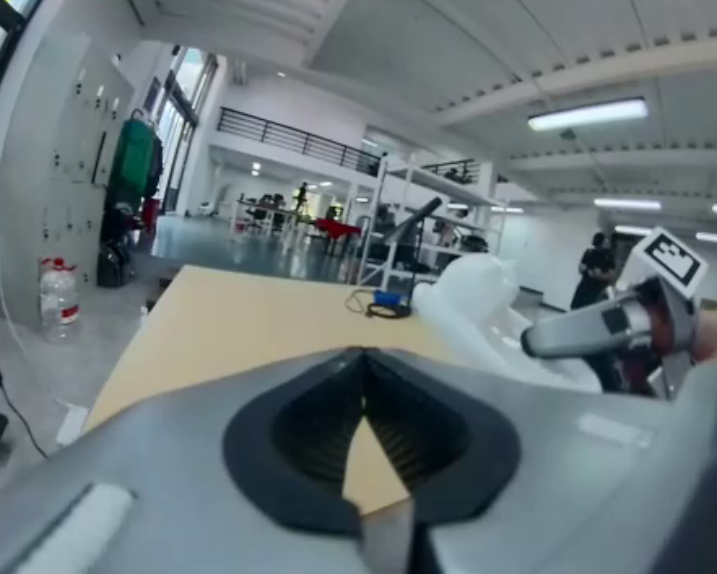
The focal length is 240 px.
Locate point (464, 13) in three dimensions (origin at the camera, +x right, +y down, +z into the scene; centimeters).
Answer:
(81.5, -196.3, 100.5)

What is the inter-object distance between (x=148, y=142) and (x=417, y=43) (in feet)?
9.858

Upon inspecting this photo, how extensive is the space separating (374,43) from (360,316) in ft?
8.098

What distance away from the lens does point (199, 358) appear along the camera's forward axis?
455 millimetres

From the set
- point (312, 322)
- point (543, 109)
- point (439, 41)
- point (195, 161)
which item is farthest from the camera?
point (195, 161)

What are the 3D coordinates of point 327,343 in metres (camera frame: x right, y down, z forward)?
(-0.084, 0.158, 0.683)

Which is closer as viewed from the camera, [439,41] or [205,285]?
[205,285]

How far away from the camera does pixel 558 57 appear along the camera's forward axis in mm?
1098

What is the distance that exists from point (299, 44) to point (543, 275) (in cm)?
666.6

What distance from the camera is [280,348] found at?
1.953ft

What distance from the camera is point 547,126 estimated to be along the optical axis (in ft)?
5.584

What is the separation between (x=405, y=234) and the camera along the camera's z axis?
90.6 cm

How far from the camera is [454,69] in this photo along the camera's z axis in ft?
5.626

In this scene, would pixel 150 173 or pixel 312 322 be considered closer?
pixel 312 322

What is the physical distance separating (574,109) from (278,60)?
2948 millimetres

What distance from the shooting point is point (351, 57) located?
1.859m

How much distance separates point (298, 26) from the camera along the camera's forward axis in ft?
4.757

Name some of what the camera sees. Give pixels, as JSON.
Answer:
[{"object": "dish", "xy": [485, 303]}]
